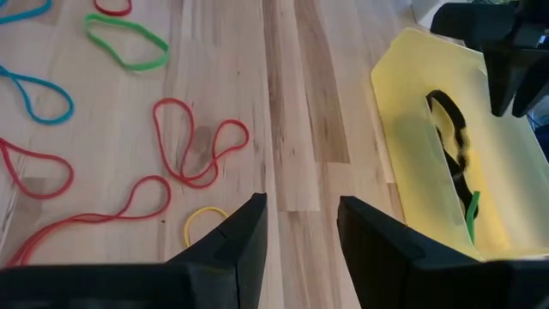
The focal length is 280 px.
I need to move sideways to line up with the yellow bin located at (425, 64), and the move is 182 millimeters right.
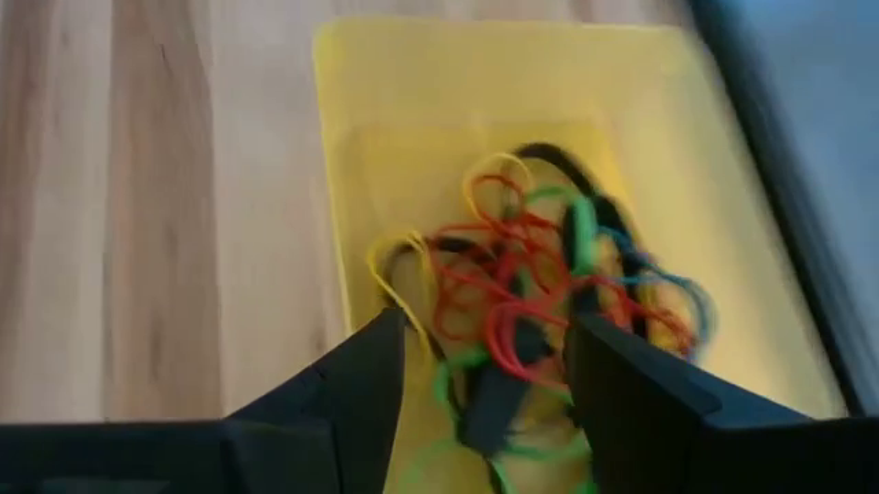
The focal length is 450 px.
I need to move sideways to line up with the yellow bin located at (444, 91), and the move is 14 millimeters left.
